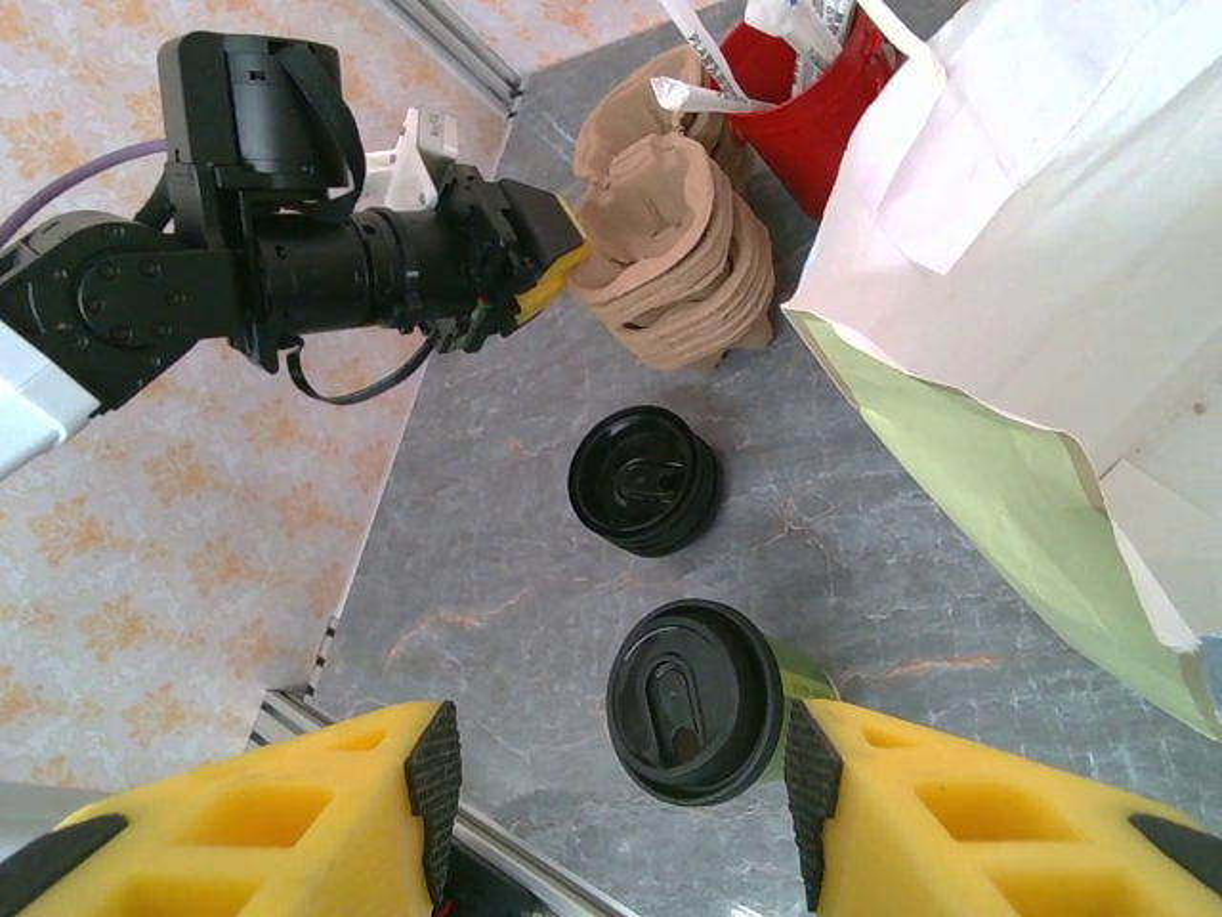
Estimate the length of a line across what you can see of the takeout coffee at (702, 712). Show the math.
Actual size ≈ 8.4 cm
Edge pixels: (652, 792), (757, 628)
Apparent size = √((757 − 652)² + (792 − 628)²) = 195 px
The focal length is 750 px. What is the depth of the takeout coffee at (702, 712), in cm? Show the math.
Depth = focal length × actual size / apparent size = 750 × 8.4 / 195 = 32.3 cm
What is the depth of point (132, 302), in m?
0.286
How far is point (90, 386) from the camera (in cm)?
28.5
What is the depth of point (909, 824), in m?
0.063
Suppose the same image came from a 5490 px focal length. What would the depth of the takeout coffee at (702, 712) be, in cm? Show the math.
Depth = focal length × actual size / apparent size = 5490 × 8.4 / 195 = 236.5 cm
